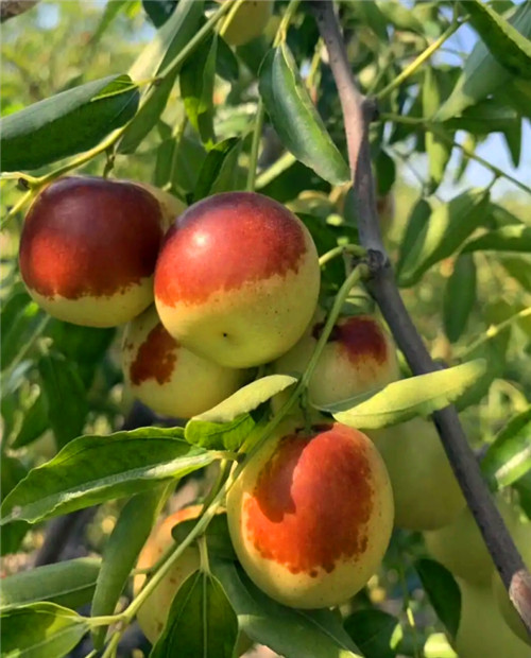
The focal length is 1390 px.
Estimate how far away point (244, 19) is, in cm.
40.0
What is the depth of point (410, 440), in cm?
34.5
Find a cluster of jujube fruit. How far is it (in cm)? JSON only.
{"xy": [218, 346], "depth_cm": 30.7}
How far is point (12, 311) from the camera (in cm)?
39.3
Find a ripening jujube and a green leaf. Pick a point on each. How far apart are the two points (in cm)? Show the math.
Ripening jujube: at (312, 515), depth ≈ 28.6 cm
Green leaf: at (124, 553), depth ≈ 29.8 cm
Offset across the image ≈ 4.1 cm
Depth offset = 29.8 - 28.6 = 1.2 cm
Distance = √(offset across the image² + depth offset²) = √(4.1² + 1.2²) = 4.3 cm
